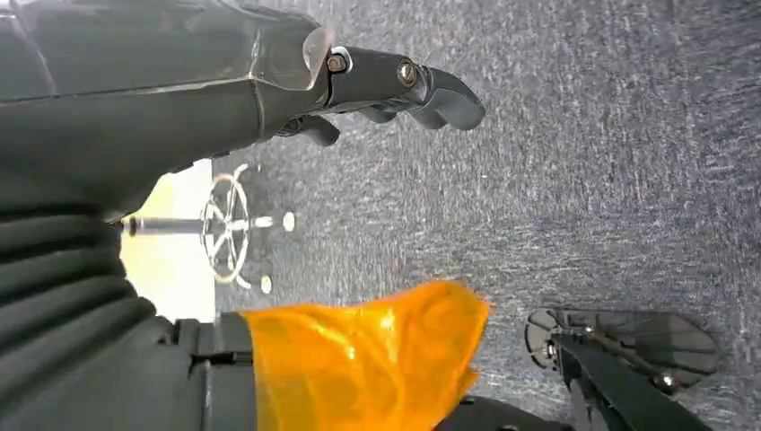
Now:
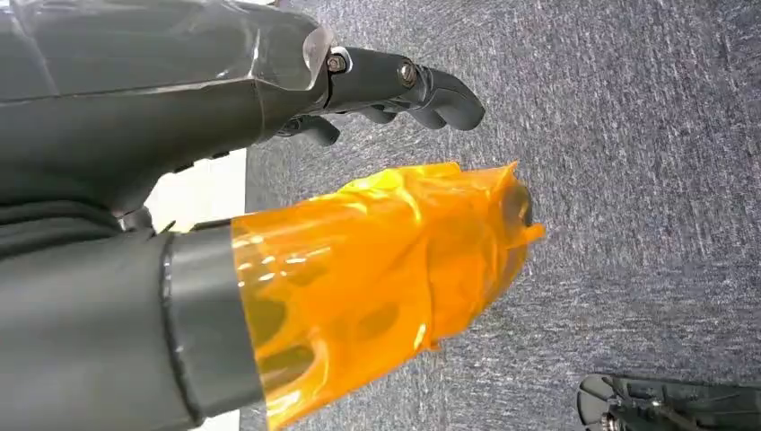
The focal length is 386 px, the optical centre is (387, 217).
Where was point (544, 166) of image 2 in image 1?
[504, 117]
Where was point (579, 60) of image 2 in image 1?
[540, 11]
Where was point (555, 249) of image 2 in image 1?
[511, 196]
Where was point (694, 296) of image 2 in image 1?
[628, 236]
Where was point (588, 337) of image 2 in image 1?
[537, 276]
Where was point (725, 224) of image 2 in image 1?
[659, 170]
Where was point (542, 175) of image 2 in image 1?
[502, 126]
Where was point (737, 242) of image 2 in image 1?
[667, 187]
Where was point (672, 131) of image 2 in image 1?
[621, 83]
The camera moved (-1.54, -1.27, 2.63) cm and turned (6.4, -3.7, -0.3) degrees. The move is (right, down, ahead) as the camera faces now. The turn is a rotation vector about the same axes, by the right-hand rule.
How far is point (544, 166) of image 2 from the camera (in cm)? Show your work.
In image 1: (504, 117)
Lens distortion: small
With the camera's turn undone = (504, 117) rotated by (-6.4, 3.7, 0.3) degrees = (529, 161)
Parallax in x = 529 - 544 = -15 px
Pixels from centre = 529 - 387 = 142 px
Depth = (focal length * move right - pixels from centre * move ahead) / parallax = (386 * (-1.54) - 142 * 2.63) / (-15) = (-594.44 - 373.46) / (-15) = -967.9 / (-15) = 64.5 cm
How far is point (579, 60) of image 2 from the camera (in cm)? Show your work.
In image 1: (540, 11)
Lens distortion: small
With the camera's turn undone = (540, 11) rotated by (-6.4, 3.7, 0.3) degrees = (562, 60)
Parallax in x = 562 - 579 = -17 px
Pixels from centre = 562 - 387 = 175 px
Depth = (focal length * move right - pixels from centre * move ahead) / parallax = (386 * (-1.54) - 175 * 2.63) / (-17) = (-594.44 - 460.25) / (-17) = -1054.69 / (-17) = 62.0 cm
